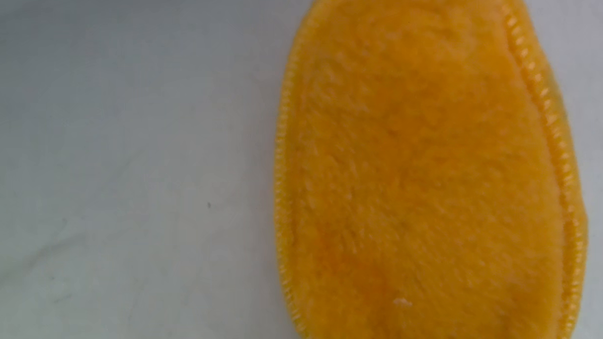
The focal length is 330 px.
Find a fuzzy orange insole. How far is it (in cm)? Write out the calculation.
Location: (432, 215)
Edges: (275, 215), (583, 209)
Apparent size = sqrt((583 - 275)**2 + (215 - 209)**2) = 308 px
Real size ~ 8.5 cm
Distance = focal length * real size / apparent size = 330 * 8.5 / 308 = 9.1 cm
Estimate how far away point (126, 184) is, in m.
0.082
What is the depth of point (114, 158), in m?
0.081
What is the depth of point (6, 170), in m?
0.078
